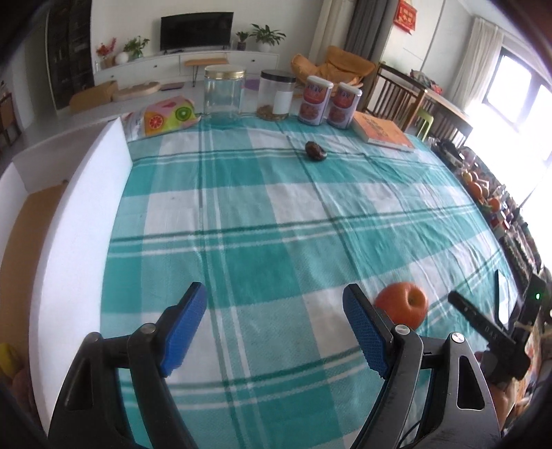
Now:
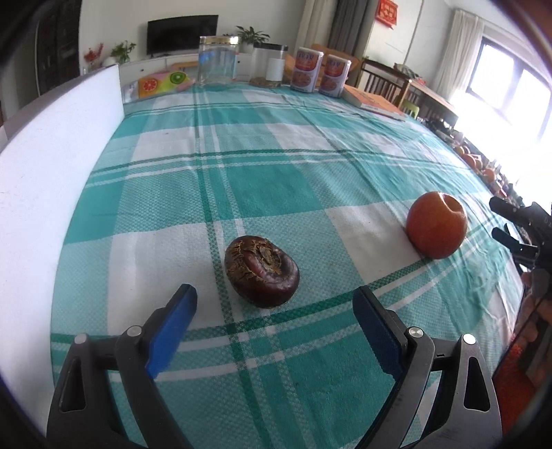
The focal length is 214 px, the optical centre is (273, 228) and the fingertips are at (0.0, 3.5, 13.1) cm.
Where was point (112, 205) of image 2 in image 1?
[135, 283]
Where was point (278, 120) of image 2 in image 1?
[278, 177]
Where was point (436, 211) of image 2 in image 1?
[396, 305]
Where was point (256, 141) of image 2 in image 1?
[253, 213]
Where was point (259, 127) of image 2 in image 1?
[258, 191]
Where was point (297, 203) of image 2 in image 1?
[281, 290]
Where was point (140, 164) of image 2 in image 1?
[152, 239]
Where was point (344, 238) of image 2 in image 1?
[313, 320]
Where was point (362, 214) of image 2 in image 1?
[334, 297]
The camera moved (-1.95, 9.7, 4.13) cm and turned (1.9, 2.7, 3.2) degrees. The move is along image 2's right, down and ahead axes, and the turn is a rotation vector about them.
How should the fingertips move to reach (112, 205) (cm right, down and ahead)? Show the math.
Match in image 1: (135, 283)
Lens distortion: too large to triangulate
Depth by eye ≈ 14.7 cm
Right of the camera ≈ -14.0 cm
Down from the camera ≈ -2.0 cm
Offset = (right, down, depth) - fingertips = (-14.0, -2.0, 14.7) - (0.0, 3.5, 13.1) = (-14.0, -5.5, 1.6) cm
Between the fingers? no
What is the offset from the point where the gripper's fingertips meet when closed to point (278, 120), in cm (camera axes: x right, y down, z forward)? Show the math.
Match in image 1: (278, 177)
Lens distortion: too large to triangulate
Depth by eye ≈ 29.9 cm
Right of the camera ≈ 0.8 cm
Down from the camera ≈ -16.8 cm
Offset = (right, down, depth) - fingertips = (0.8, -16.8, 29.9) - (0.0, 3.5, 13.1) = (0.8, -20.3, 16.8) cm
Between the fingers? no
